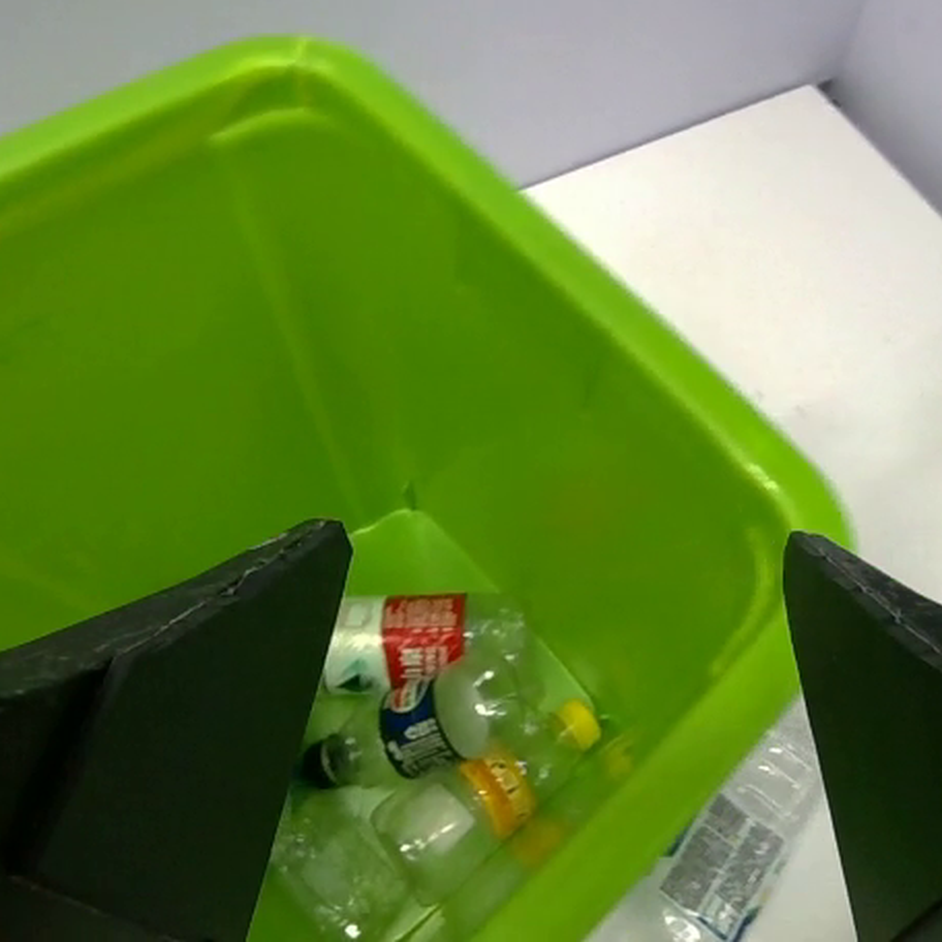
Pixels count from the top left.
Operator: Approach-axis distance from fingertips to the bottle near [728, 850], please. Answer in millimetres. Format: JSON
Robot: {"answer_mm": 41}
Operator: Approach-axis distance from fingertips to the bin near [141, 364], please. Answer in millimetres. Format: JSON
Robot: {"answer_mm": 165}
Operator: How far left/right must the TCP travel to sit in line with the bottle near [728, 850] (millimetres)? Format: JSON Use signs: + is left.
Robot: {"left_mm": -86}
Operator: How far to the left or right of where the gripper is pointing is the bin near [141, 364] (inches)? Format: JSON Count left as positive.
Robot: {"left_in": 7}
